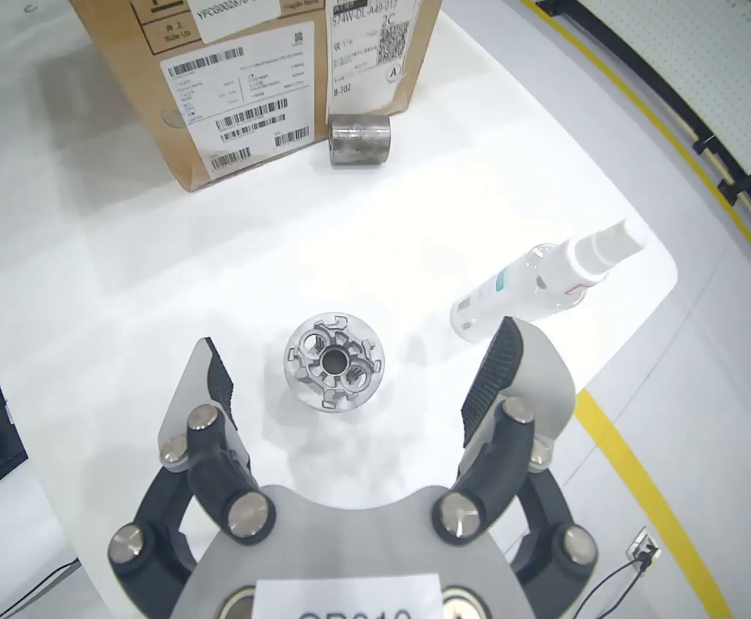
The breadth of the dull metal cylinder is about 2.1 inches.
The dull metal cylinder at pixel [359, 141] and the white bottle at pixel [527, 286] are 7.2 inches apart.
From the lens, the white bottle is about 6.1 inches away.
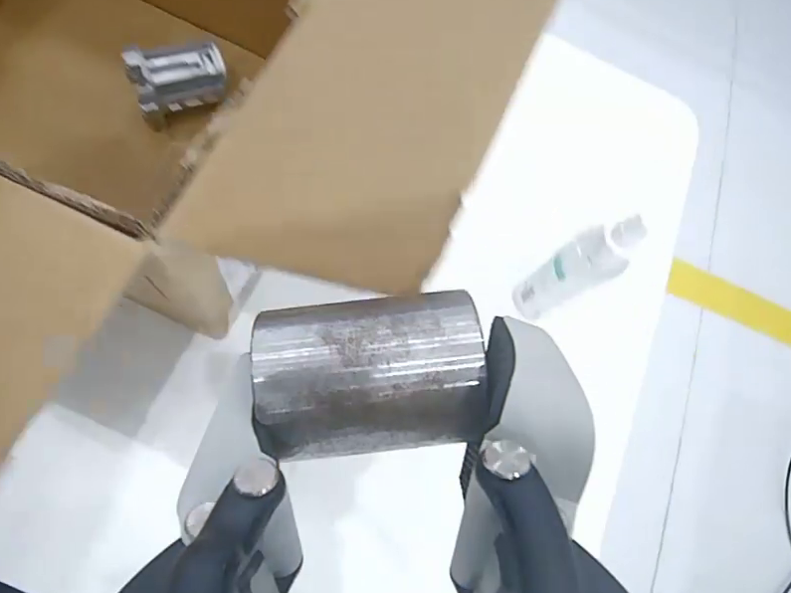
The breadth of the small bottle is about 1.3 inches.
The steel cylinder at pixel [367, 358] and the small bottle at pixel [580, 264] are 9.5 inches apart.
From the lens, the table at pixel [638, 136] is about 17.7 inches away.
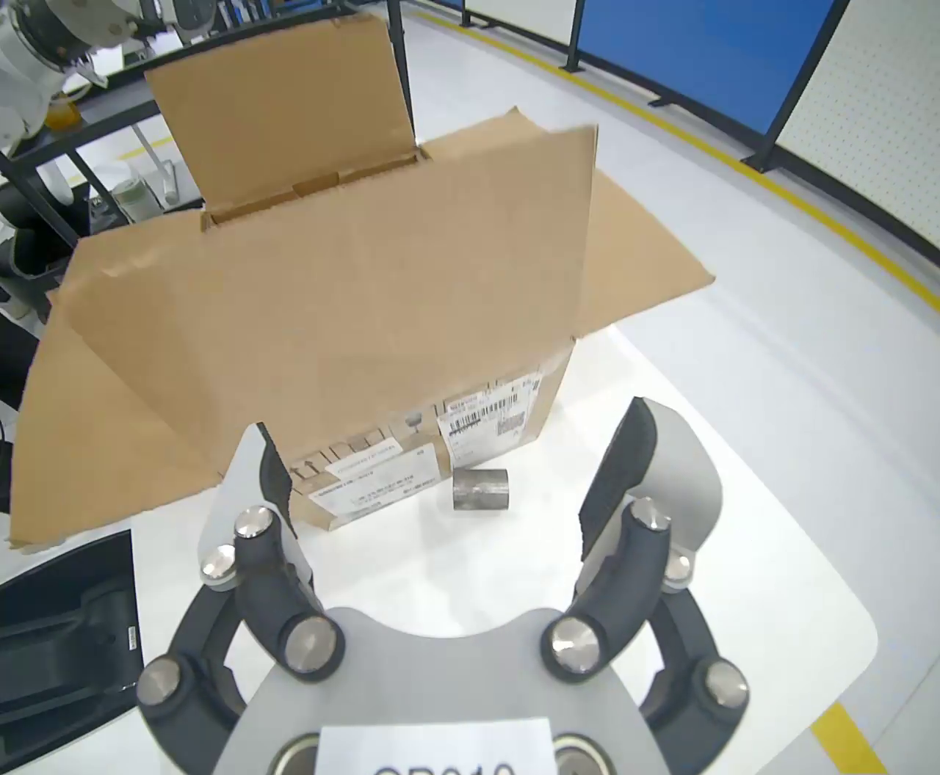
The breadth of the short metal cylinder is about 1.9 inches.
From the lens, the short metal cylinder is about 12.2 inches away.
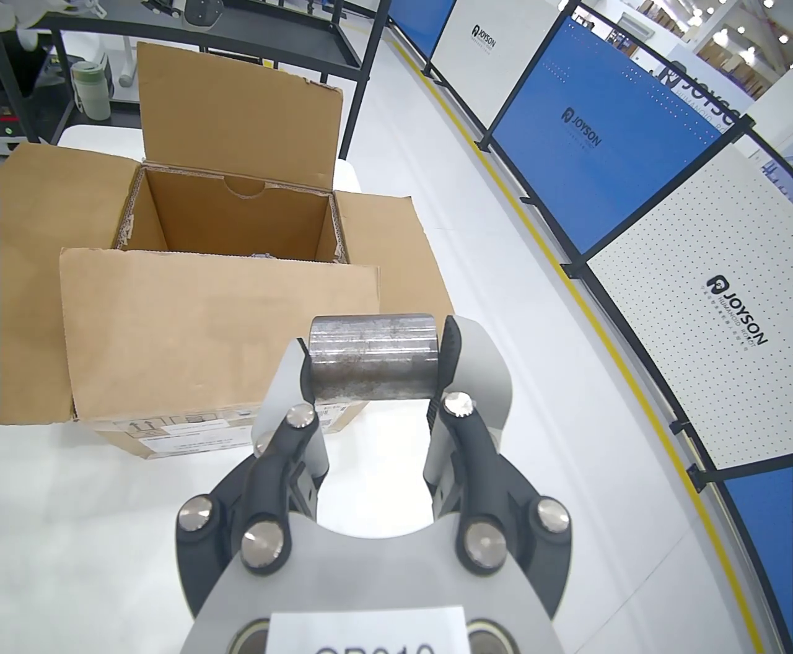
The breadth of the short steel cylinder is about 1.3 inches.
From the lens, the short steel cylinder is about 4.5 inches away.
